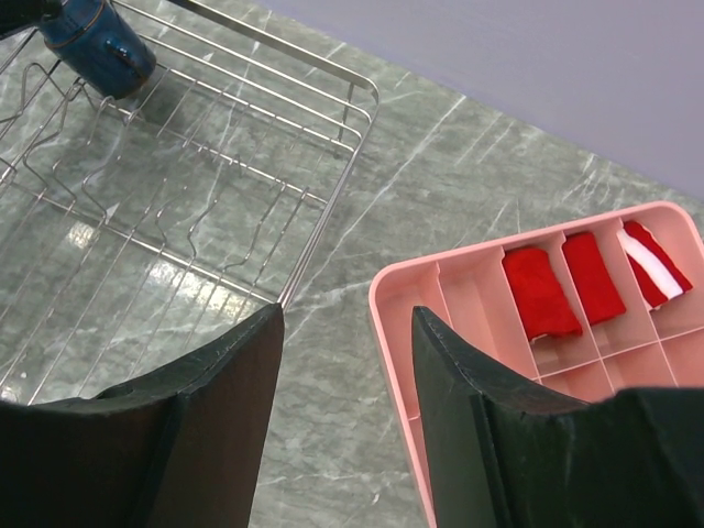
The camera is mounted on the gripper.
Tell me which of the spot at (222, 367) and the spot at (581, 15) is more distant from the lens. spot at (581, 15)
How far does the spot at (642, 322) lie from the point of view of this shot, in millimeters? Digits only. 383
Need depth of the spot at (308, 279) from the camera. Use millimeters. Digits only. 424
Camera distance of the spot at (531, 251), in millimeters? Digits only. 386
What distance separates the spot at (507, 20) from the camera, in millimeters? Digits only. 389
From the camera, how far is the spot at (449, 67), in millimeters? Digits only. 469
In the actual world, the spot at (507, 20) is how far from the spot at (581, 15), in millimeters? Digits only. 61
